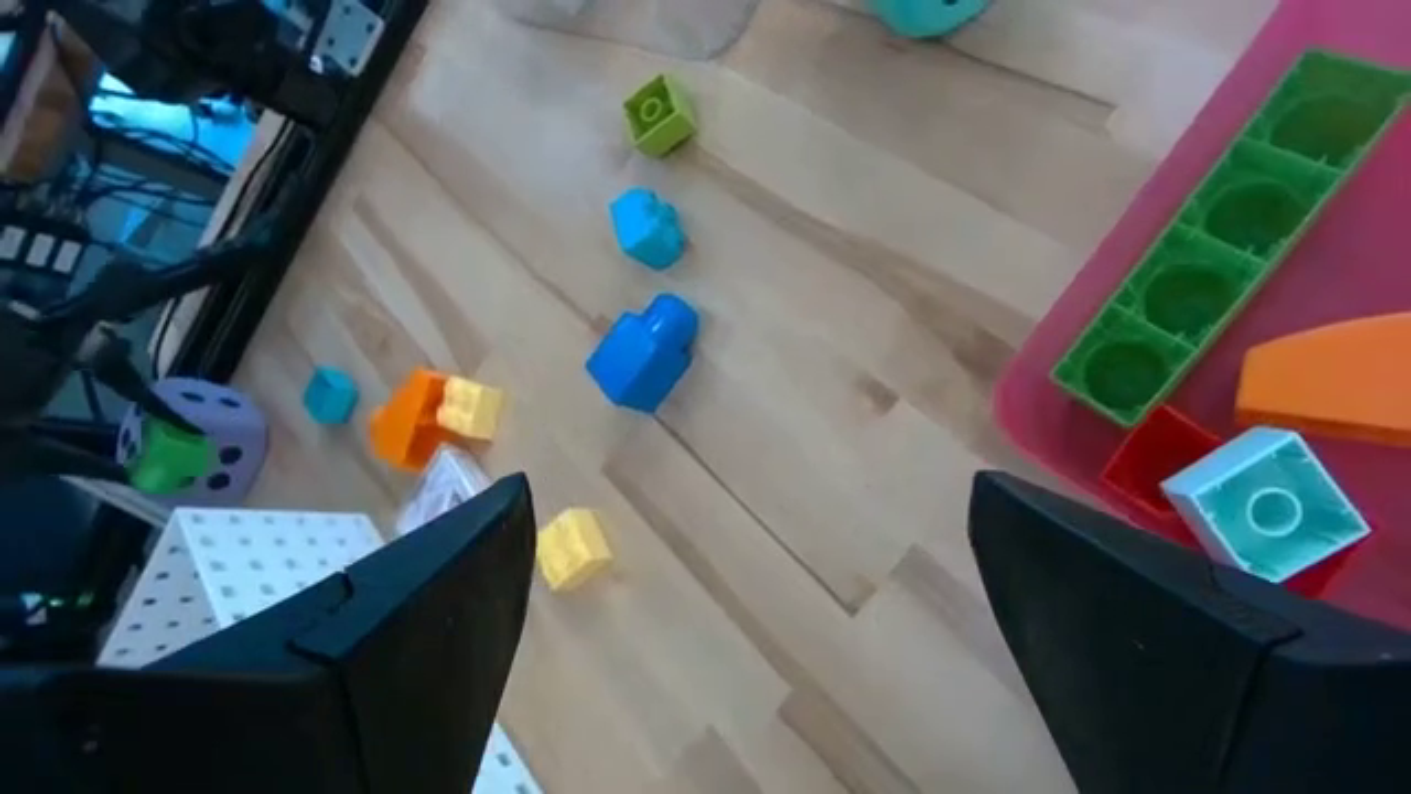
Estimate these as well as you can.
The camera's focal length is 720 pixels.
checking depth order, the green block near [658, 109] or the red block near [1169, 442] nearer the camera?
The red block.
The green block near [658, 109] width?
3.8 centimetres.
